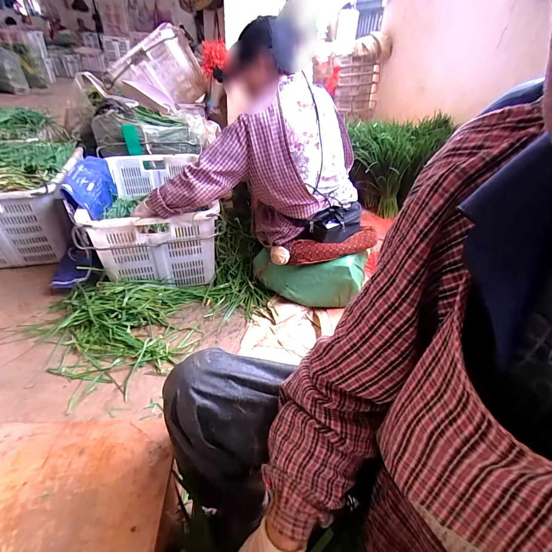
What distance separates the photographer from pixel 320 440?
13.79 inches

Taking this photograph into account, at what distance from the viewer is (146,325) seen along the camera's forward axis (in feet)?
3.41

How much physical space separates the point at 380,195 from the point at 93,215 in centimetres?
140.1

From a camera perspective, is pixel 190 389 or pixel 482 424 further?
pixel 190 389

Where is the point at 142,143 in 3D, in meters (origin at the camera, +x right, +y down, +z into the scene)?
(-0.606, -0.599, 1.401)

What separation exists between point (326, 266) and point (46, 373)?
92.3cm

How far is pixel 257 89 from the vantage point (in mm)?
996

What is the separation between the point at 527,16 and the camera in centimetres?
131.6

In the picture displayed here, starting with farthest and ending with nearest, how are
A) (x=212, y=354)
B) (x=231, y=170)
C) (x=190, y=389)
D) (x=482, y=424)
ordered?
(x=231, y=170)
(x=212, y=354)
(x=190, y=389)
(x=482, y=424)

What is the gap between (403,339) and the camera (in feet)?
0.92

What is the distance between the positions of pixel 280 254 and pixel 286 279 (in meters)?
0.11

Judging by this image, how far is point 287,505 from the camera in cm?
33.5

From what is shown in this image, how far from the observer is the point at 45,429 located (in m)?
0.54

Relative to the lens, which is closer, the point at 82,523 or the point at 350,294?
the point at 82,523

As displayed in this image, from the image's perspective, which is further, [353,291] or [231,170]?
[353,291]

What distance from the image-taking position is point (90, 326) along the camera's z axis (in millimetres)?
988

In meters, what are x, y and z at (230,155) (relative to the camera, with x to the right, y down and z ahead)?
(-0.134, -0.360, 0.923)

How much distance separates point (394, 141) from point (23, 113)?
1.82 metres

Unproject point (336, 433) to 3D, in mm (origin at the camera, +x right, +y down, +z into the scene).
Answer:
(69, 178, 351)

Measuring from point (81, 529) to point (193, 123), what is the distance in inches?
59.86

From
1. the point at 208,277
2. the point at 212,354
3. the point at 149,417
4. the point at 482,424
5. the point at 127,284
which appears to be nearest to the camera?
the point at 482,424

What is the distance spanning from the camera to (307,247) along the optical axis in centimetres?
107.0

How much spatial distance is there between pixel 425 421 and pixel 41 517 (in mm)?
545
